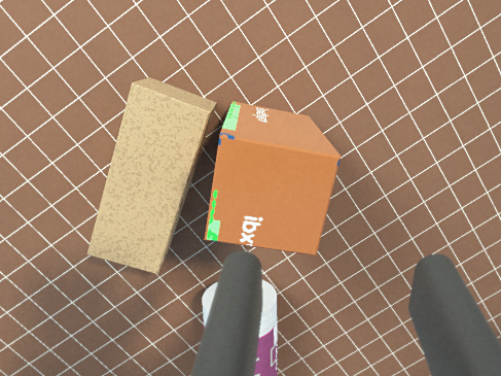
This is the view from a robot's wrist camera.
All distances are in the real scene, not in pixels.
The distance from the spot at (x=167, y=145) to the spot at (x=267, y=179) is 71 millimeters.
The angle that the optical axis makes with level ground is 71 degrees.
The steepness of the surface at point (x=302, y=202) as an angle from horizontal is 0 degrees.
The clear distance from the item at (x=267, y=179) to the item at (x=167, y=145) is 8 millimeters.
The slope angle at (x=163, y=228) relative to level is 0 degrees.
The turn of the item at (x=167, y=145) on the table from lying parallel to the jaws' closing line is 69 degrees.
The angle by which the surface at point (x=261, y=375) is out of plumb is 56 degrees.
